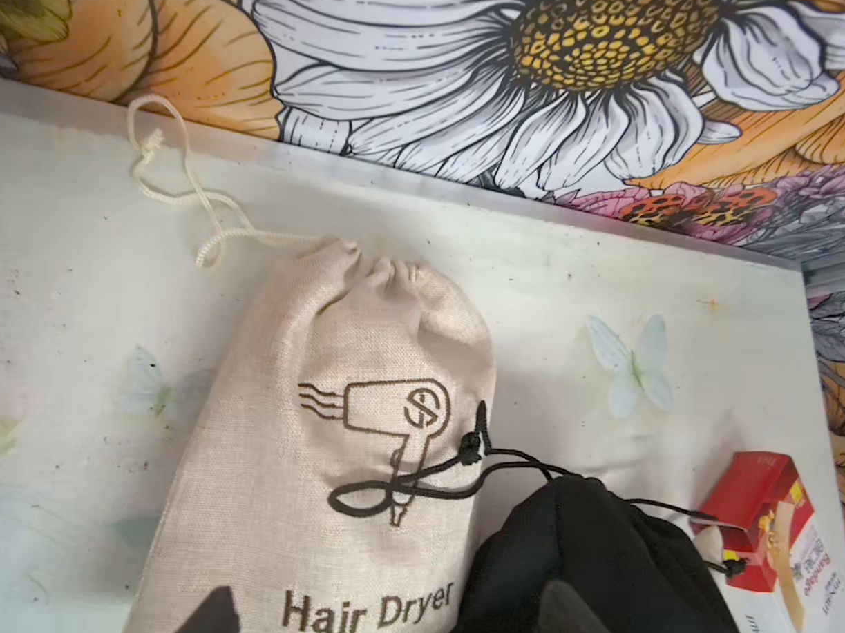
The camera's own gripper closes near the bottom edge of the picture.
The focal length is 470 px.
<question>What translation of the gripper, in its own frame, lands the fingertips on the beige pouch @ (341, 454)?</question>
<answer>Left: 23mm, down: 38mm and forward: 96mm.</answer>
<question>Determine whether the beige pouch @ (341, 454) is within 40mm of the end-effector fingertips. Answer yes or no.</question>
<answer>No.</answer>
